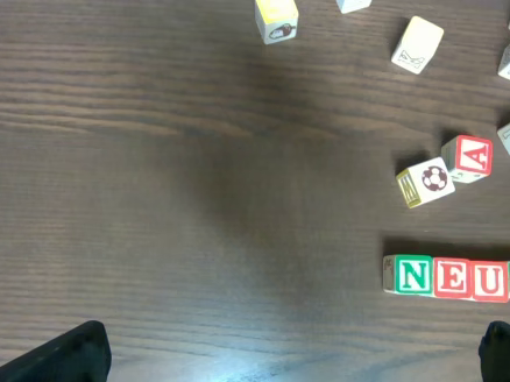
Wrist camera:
Tell me if the red-faced cube at (468, 150) is further right than the fingers. True or false?

true

Tell me the along-axis distance from the gripper's tips to the red-faced cube at (468, 150).

22.5 centimeters along the approach axis.

